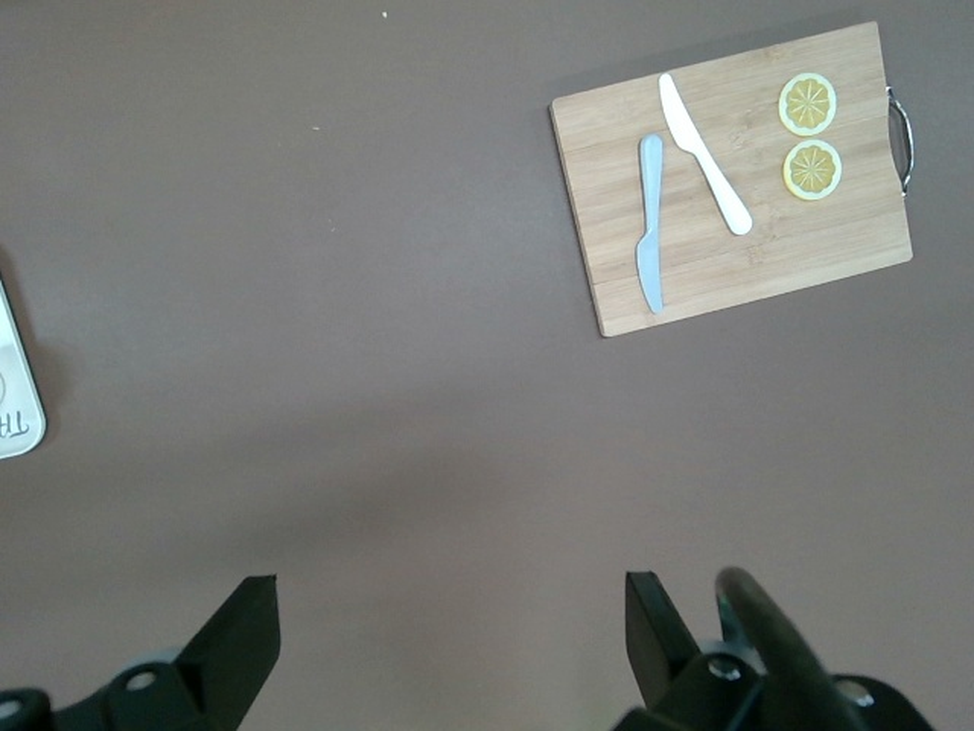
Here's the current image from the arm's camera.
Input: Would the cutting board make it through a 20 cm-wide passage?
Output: nope
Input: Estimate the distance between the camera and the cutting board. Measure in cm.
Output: 59.8 cm
